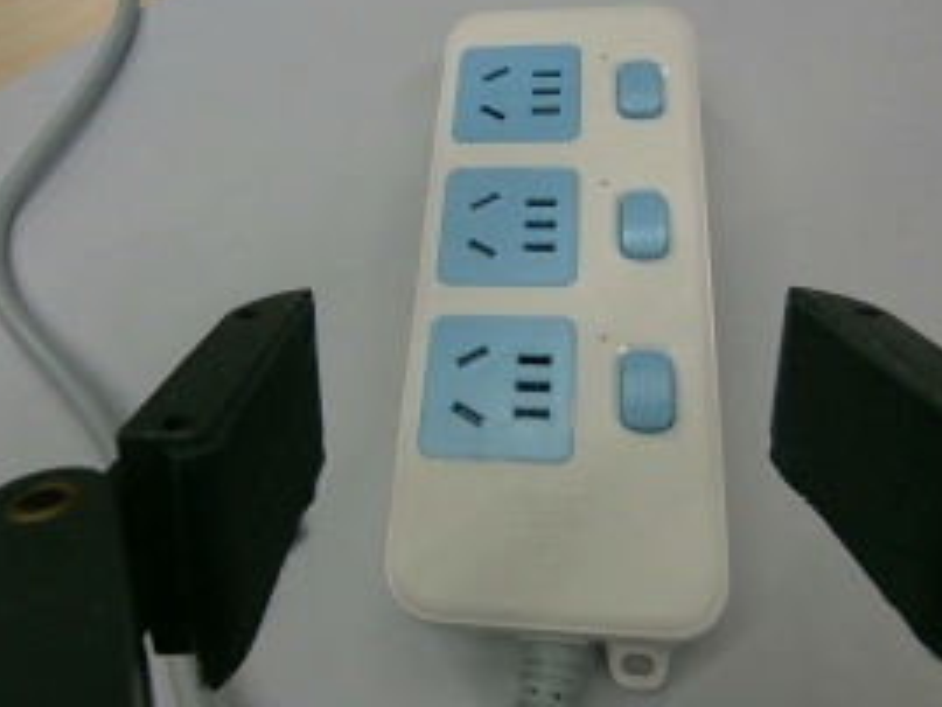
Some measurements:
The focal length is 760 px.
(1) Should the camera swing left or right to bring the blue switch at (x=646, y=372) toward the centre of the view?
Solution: right
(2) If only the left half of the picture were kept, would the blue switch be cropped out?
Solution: yes
